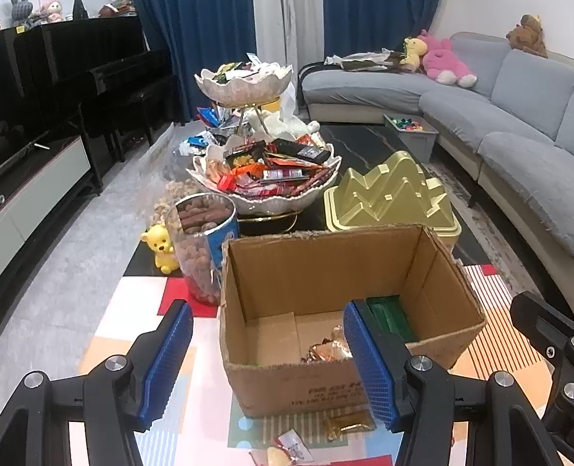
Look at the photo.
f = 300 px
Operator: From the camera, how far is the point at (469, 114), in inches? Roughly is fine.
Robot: Looks like 47 in.
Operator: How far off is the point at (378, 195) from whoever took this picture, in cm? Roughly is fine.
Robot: Estimated at 40 cm.
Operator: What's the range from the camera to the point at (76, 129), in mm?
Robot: About 1332 mm.
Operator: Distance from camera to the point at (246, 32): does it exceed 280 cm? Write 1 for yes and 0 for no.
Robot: 0
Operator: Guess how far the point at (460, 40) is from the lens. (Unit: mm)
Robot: I'd estimate 1899 mm.
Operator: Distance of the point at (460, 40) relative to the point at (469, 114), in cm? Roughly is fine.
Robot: About 143 cm, straight-line.
